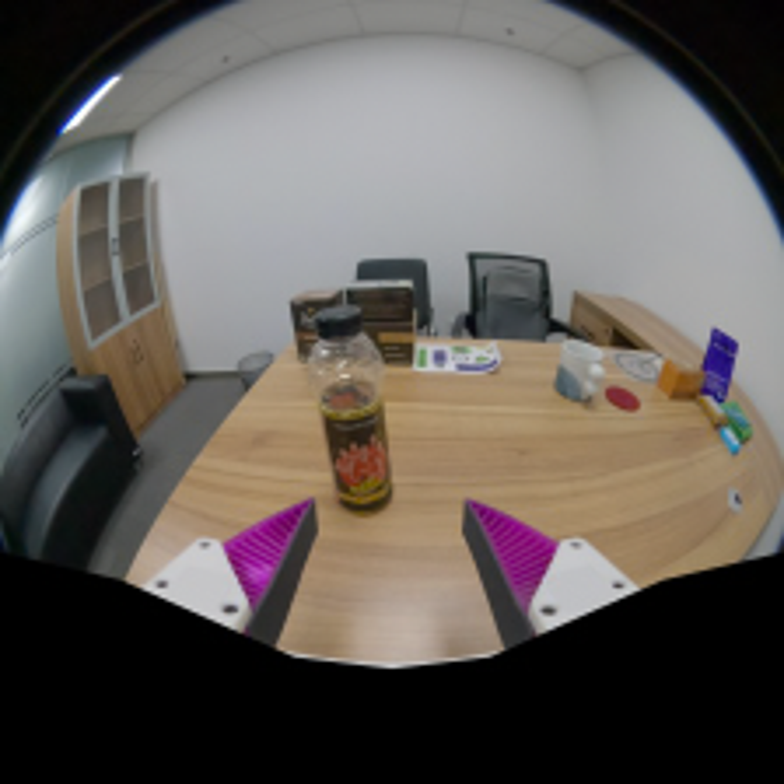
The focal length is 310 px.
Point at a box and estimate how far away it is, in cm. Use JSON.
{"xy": [306, 306], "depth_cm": 60.9}
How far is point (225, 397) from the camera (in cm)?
194.7
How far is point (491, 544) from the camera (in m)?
0.101
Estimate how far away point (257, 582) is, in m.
0.079
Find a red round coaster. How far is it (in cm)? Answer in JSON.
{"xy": [617, 397], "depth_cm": 51.2}
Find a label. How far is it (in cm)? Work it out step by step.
Location: (355, 428)
Endpoints: (330, 451), (386, 444)
Size in the image = √((386 - 330)² + (451 - 444)²) = 56 px
Physical size ≈ 5.5 cm
Distance from the camera = focal length × physical size / size in the image = 310 × 5.5 / 56 = 30.4 cm
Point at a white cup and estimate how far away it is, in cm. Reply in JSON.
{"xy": [582, 372], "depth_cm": 47.6}
